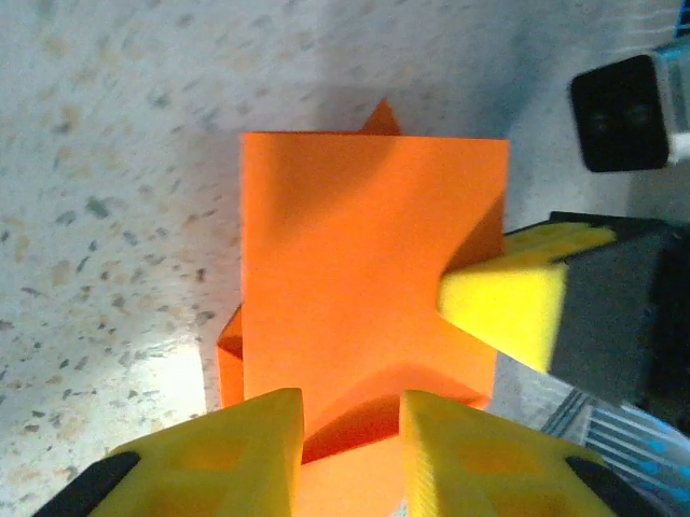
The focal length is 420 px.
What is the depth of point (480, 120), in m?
0.192
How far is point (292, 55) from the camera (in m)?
0.112
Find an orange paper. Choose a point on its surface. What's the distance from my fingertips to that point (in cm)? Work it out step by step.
Where the fingertips would meet: at (350, 411), depth ≈ 9.3 cm
Orange paper: at (358, 220), depth ≈ 11.5 cm
Ahead = object depth - fingertip depth = 11.5 - 9.3 = 2.2 cm
Right of the fingertips ≈ 0.2 cm
Down from the fingertips ≈ -4.5 cm
Total distance = √(ahead² + right² + down²) = √(2.2² + 0.2² + (-4.5)²) = 5.0 cm
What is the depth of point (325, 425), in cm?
12.1
